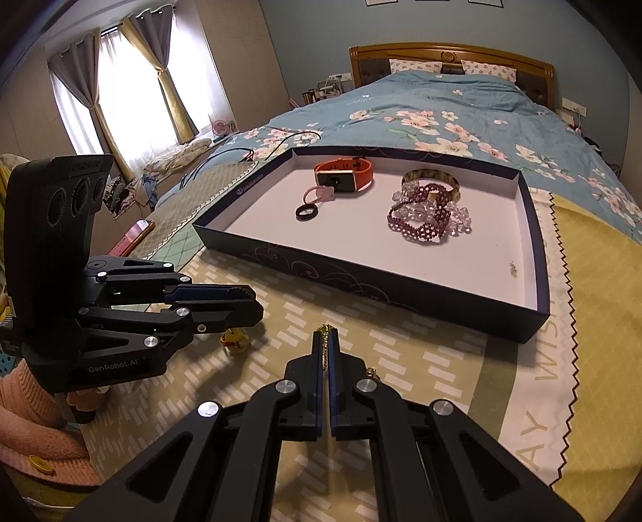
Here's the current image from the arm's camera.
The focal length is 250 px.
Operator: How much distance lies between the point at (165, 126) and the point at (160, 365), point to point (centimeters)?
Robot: Roughly 270.9 cm in a straight line.
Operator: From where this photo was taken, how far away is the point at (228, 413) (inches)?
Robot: Its depth is about 2.7 in.
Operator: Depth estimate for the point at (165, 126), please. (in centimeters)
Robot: Close to 174.2 cm.
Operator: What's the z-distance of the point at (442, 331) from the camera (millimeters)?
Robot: 131 mm.
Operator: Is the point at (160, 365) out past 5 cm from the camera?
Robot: Yes.
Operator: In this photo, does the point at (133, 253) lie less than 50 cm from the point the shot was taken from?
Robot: Yes.
